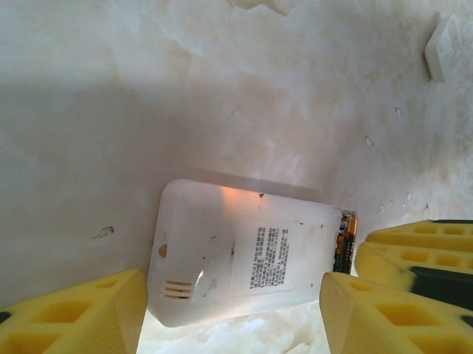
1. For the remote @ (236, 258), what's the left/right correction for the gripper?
1 mm to the right.
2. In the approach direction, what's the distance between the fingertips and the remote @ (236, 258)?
Approximately 19 mm.
